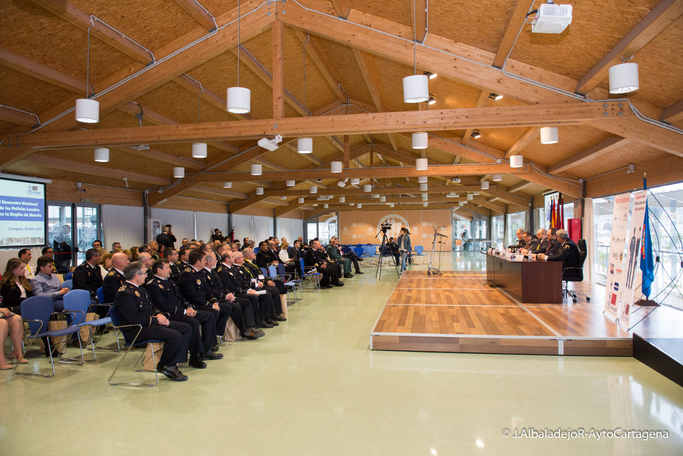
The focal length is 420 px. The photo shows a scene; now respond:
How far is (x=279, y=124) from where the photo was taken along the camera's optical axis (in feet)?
21.5

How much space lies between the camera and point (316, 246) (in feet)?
35.1

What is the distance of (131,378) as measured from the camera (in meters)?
4.09

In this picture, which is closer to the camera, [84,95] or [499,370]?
[499,370]

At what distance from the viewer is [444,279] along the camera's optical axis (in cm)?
1041

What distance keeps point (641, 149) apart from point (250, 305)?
7.20 m

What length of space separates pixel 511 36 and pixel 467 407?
4.39 metres

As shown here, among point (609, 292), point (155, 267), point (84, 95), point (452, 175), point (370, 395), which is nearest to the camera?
point (370, 395)

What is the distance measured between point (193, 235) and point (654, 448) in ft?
48.7

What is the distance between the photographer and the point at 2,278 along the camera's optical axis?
4.77 metres

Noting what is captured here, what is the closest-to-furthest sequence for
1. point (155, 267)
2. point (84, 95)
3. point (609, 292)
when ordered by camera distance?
point (155, 267)
point (609, 292)
point (84, 95)

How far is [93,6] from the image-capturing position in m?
5.46

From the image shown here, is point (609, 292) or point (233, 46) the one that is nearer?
point (609, 292)

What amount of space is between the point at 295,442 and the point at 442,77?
6384 mm

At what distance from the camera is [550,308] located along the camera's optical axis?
623 cm

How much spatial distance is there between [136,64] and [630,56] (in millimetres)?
6924

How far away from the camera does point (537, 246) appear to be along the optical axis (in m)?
8.16

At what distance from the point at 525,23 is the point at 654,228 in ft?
15.8

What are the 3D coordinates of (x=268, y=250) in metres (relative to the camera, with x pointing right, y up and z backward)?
(-1.58, -0.48, -9.23)

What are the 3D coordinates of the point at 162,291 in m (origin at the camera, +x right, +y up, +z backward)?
(-1.86, -0.66, -4.42)

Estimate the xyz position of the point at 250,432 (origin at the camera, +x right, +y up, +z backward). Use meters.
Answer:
(-0.63, -1.42, -2.95)

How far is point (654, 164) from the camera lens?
24.9 ft
